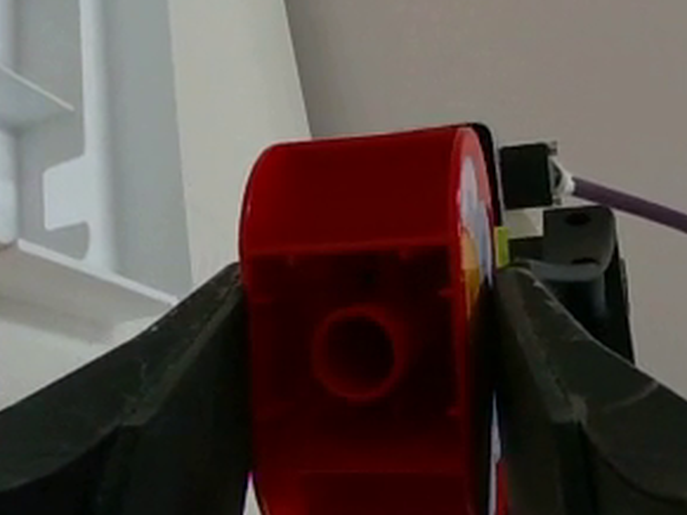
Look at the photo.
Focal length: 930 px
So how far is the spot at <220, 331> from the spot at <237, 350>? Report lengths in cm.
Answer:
0.5 centimeters
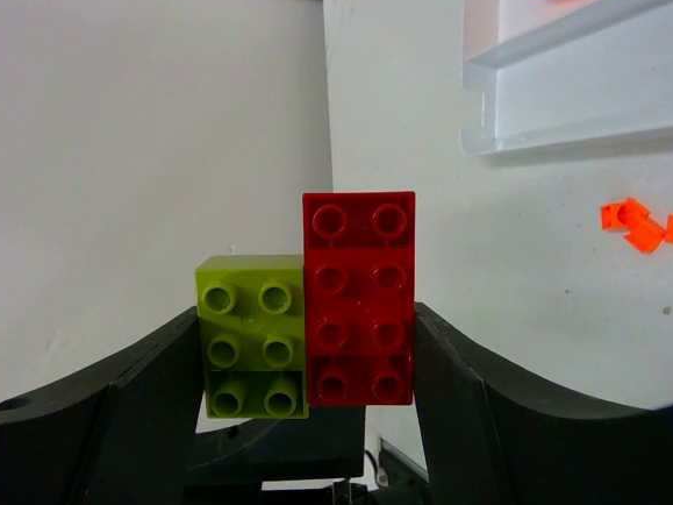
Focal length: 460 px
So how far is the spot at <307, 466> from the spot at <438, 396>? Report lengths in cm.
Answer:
12.5 centimeters
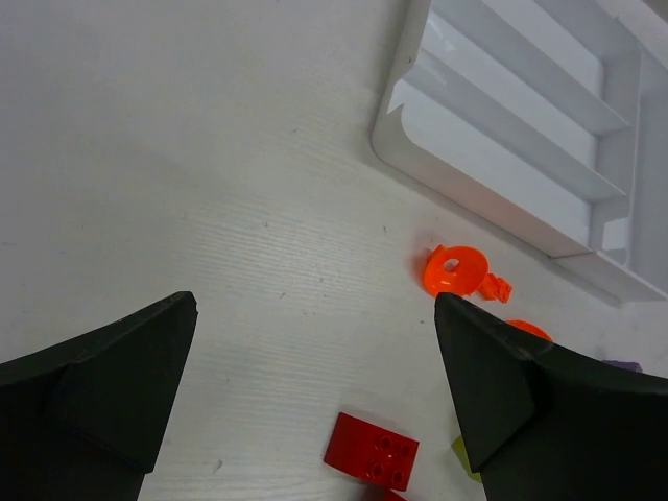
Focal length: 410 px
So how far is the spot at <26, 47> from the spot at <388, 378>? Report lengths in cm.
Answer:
28.1 centimeters
